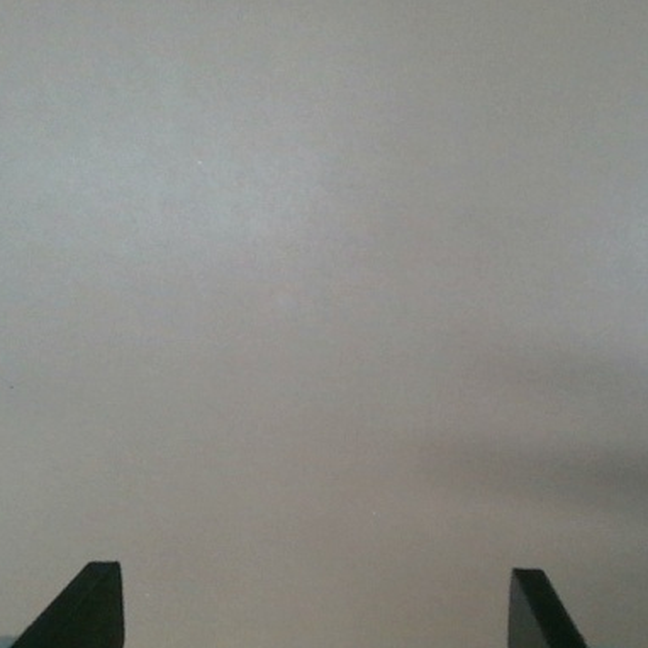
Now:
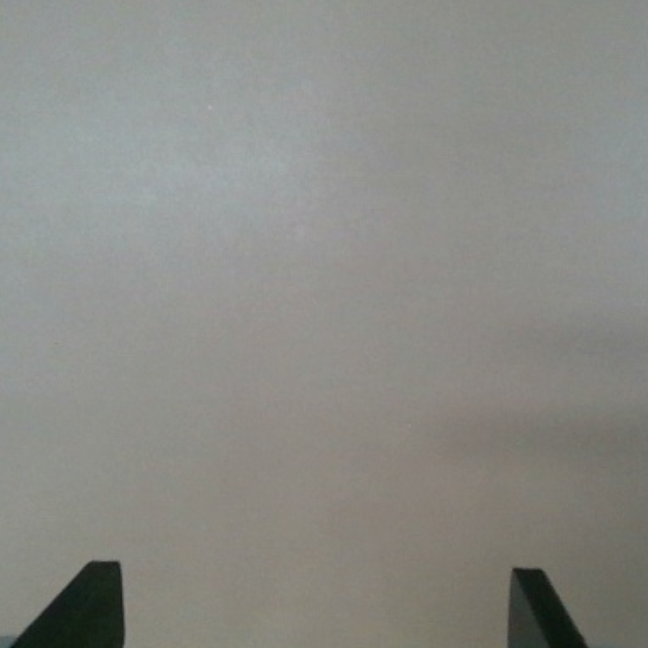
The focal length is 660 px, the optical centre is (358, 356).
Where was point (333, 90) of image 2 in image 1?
[330, 160]
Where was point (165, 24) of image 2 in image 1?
[163, 73]
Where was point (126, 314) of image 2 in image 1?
[88, 366]
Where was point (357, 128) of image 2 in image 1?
[350, 201]
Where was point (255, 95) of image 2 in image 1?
[248, 156]
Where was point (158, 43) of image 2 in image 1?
[153, 91]
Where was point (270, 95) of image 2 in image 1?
[264, 158]
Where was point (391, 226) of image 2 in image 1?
[375, 306]
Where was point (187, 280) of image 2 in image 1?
[156, 338]
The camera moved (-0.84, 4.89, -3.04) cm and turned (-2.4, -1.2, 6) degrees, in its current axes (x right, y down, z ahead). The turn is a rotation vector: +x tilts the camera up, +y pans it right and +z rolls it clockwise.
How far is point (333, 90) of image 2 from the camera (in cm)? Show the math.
Same point in image 1: (330, 160)
Lens distortion: small
Corrected for the turn = (330, 160) rotated by (2.4, 1.2, -6) degrees = (321, 133)
Parallax in y = 133 - 90 = 43 px
Pixels from centre = 133 - 356 = -223 px
Depth = (focal length · move down - pixels from centre · move ahead) / parallax = (660 · 4.89 - (-223) · (-3.04)) / 43 = (3227.4 - 677.92) / 43 = 2549.48 / 43 = 59.3 cm
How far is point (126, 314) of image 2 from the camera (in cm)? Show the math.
Same point in image 1: (88, 366)
Lens distortion: small
Corrected for the turn = (88, 366) rotated by (2.4, 1.2, -6) degrees = (105, 366)
Parallax in y = 366 - 314 = 52 px
Pixels from centre = 366 - 356 = 10 px
Depth = (focal length · move down - pixels from centre · move ahead) / parallax = (660 · 4.89 - 10 · (-3.04)) / 52 = (3227.4 - (-30.4)) / 52 = 3257.8 / 52 = 62.7 cm
